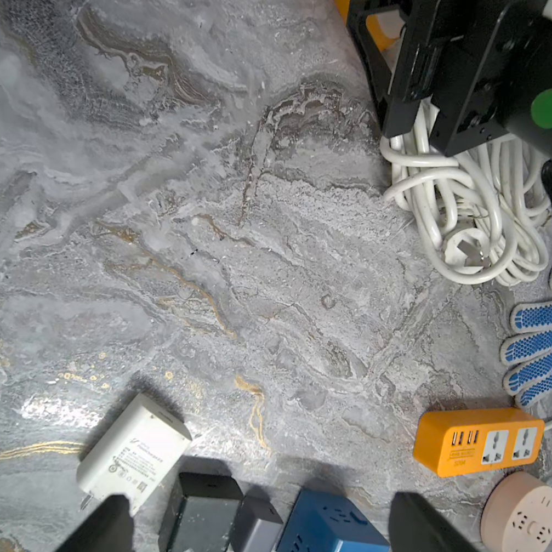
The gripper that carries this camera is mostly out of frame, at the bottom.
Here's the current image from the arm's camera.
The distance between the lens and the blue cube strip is 0.275 m.
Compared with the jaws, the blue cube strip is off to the right.
